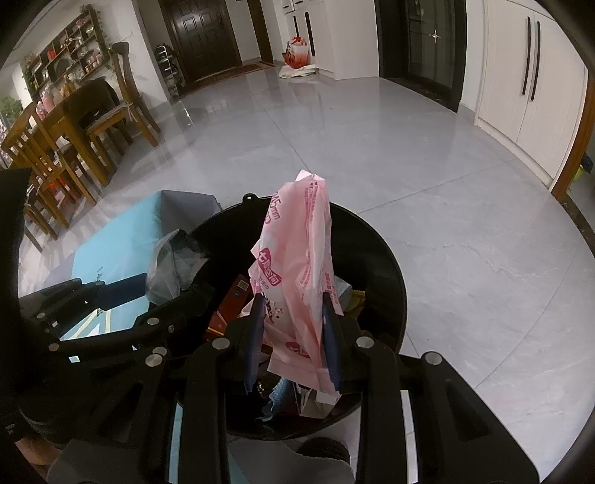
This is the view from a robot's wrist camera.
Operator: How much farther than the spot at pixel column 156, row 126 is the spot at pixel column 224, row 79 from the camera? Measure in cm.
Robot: The gap is 90.1 centimeters.
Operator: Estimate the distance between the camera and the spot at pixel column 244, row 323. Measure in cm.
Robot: Approximately 9.3 centimeters.
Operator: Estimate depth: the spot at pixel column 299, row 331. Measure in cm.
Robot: Somewhere near 11.1 centimeters.
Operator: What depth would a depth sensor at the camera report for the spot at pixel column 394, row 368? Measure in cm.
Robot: Looks like 6.2 centimeters.
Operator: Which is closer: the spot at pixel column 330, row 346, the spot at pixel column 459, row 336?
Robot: The spot at pixel column 330, row 346 is in front.
